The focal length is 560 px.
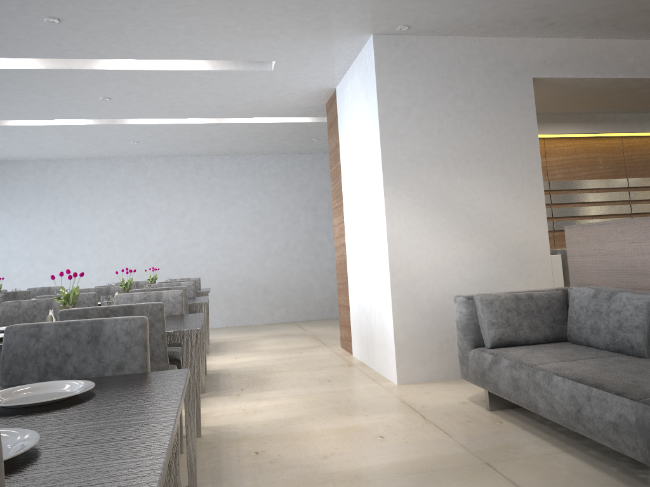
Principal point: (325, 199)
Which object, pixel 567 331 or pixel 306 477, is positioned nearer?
pixel 306 477

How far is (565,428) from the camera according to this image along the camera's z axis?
8.95 feet

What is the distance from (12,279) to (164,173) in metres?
2.46

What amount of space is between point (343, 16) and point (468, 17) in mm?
892

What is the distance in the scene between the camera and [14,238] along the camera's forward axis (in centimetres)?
766

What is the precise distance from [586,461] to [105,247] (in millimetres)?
6963

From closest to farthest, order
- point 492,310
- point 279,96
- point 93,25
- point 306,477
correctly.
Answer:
point 306,477
point 492,310
point 93,25
point 279,96

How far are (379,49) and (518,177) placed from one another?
1.41 meters

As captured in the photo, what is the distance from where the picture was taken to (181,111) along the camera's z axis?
5.85 m

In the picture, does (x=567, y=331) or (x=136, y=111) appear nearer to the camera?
(x=567, y=331)

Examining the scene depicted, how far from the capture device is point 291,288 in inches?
327

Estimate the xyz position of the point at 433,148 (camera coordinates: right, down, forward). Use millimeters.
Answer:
(794, -374, 4091)

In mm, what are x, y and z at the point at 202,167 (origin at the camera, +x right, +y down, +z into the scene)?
(-1806, -475, 8252)

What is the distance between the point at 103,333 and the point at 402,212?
8.99 feet

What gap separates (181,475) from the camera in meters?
2.41

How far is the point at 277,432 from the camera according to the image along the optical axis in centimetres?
294

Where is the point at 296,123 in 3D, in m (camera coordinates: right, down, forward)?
(-0.34, -0.90, 6.66)

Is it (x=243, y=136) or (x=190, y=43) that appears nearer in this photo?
(x=190, y=43)

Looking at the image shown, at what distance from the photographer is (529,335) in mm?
3109

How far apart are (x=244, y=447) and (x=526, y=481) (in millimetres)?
1307

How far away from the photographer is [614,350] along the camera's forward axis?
108 inches

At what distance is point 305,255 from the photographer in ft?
27.5

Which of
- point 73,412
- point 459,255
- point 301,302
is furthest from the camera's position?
point 301,302
